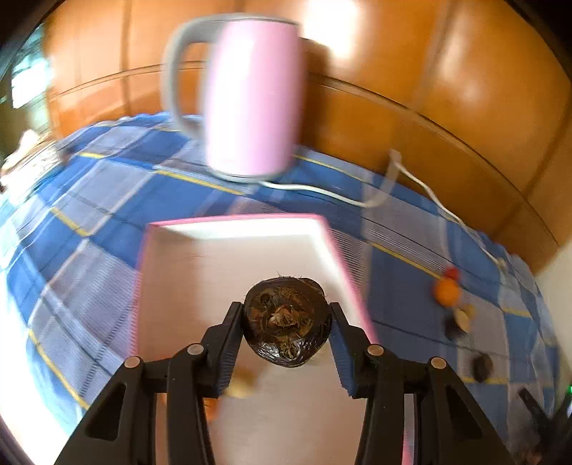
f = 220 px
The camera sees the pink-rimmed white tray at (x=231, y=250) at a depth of 0.223 m.
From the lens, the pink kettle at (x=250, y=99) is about 0.215 m away.
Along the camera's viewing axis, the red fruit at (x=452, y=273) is 0.257 m out.
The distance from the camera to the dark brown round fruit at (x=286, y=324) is 0.093 m.
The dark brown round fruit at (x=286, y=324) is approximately 0.041 m in width.
